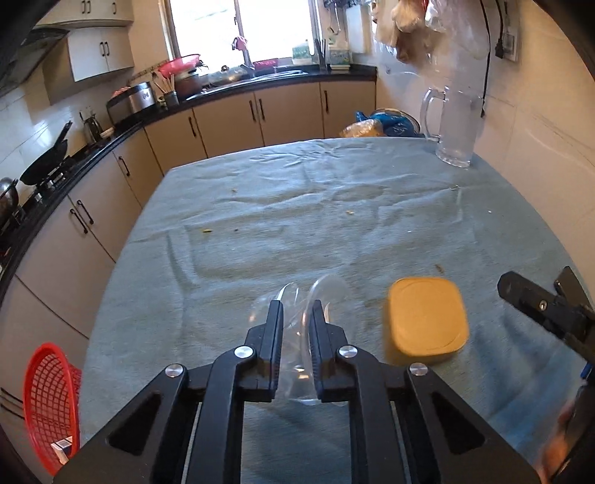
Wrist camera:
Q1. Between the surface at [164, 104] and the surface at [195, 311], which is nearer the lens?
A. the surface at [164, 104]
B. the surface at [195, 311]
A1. B

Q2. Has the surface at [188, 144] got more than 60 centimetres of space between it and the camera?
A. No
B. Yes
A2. B

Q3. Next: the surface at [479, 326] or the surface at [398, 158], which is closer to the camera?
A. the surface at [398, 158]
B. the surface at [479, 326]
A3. B

